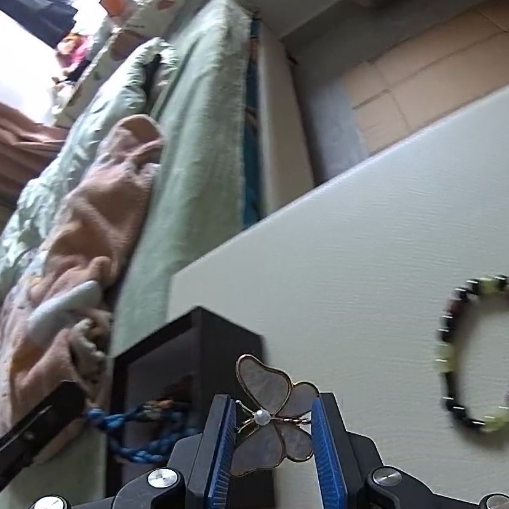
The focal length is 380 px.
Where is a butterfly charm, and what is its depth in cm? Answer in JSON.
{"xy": [272, 438], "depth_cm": 12.3}
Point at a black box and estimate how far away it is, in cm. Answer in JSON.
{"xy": [200, 343], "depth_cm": 21.1}
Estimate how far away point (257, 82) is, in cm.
89.3
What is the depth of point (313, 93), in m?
1.197
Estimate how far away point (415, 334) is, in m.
0.189
